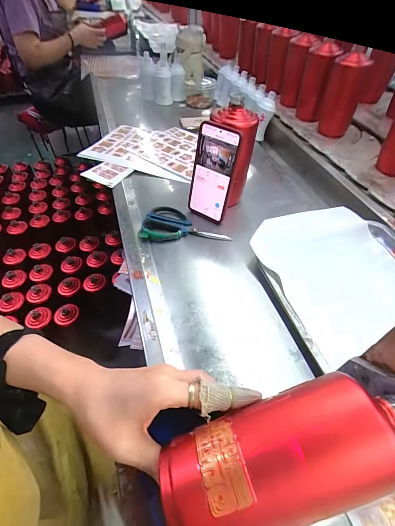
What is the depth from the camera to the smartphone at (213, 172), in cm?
50.4
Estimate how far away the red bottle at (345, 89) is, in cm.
73.5
